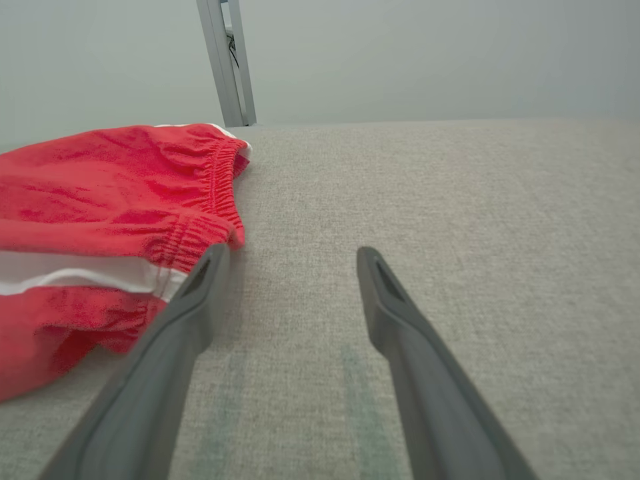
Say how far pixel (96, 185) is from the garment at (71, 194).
1.7 centimeters
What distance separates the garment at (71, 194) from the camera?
17.0 centimeters
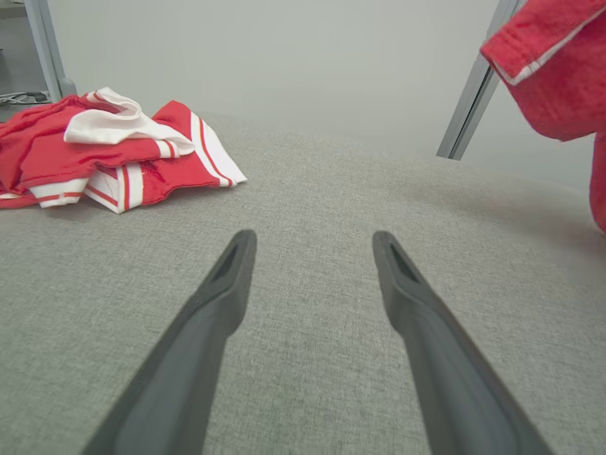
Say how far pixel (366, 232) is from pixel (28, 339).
22.3 centimeters
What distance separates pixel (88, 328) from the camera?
17.8 centimeters
